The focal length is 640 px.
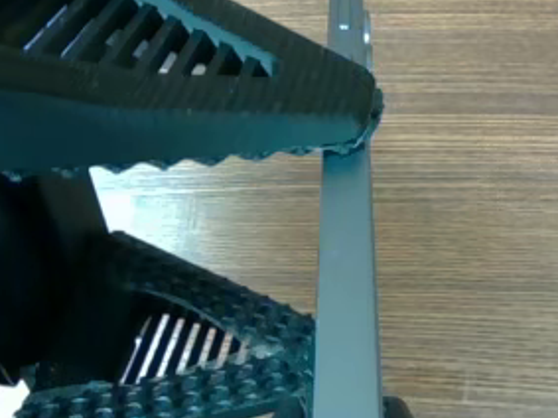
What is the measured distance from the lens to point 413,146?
1.201 ft

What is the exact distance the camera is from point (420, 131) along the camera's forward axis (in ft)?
1.21

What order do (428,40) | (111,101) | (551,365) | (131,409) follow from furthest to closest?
(428,40) → (551,365) → (131,409) → (111,101)

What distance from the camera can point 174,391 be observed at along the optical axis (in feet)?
0.50

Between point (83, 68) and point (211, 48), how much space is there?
0.02 metres

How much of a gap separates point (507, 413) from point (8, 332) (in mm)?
258

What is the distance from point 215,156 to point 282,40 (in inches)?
0.96

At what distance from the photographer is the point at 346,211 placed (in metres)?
0.10

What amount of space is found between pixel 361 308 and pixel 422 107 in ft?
1.00

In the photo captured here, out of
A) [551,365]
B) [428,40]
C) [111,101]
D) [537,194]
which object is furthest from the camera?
[428,40]

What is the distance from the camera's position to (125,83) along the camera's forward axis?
0.09 meters

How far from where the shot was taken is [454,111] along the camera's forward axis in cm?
36.7

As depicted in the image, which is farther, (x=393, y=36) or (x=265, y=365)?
(x=393, y=36)

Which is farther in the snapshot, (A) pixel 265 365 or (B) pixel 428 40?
(B) pixel 428 40

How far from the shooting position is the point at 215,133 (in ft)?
0.31

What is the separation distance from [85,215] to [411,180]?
226 millimetres

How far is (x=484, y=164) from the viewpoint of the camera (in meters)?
0.36

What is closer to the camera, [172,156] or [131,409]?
[172,156]

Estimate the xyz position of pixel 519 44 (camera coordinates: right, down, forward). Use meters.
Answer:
(0.146, -0.100, 0.371)

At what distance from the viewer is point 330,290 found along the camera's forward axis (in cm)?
8.8

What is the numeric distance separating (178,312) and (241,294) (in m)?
0.02

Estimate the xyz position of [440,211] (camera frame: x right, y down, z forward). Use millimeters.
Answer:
(92, 2, 353)

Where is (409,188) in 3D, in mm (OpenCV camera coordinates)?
(75, -12, 360)
